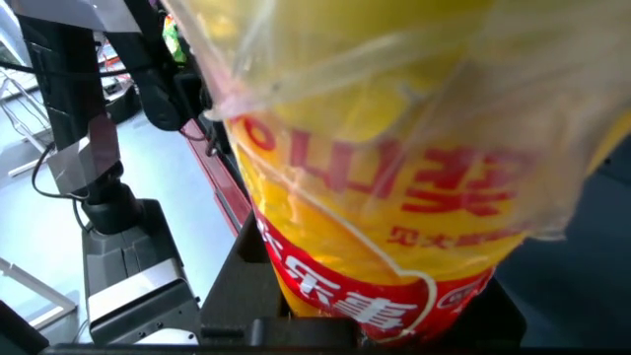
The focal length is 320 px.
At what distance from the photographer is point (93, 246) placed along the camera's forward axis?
0.557 meters

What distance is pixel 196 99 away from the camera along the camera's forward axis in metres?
0.409

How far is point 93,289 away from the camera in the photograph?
0.483 meters

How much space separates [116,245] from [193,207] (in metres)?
1.304

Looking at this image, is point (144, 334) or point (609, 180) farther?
point (144, 334)

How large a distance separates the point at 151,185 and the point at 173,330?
72.06 inches

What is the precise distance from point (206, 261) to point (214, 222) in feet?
0.763

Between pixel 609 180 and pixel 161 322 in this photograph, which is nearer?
pixel 609 180

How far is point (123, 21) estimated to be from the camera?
35.0 cm

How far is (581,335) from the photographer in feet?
0.717

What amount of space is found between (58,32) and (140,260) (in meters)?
0.332

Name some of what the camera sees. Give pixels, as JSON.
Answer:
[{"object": "yellow packet", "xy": [395, 148]}]

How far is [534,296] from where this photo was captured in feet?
0.790

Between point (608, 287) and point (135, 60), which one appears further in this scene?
point (135, 60)

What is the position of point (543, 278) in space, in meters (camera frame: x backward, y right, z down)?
(-0.249, 0.178, 0.079)

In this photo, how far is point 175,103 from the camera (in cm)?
40.2

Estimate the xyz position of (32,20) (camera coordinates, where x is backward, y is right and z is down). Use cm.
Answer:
(-34.8, -30.8, -17.1)

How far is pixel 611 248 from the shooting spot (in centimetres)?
25.7
